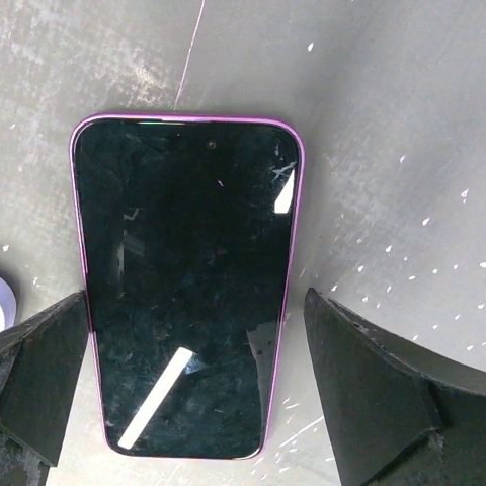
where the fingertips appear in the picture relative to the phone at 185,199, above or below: Below.
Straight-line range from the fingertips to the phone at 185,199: 41 mm.
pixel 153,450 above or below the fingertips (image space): Below.
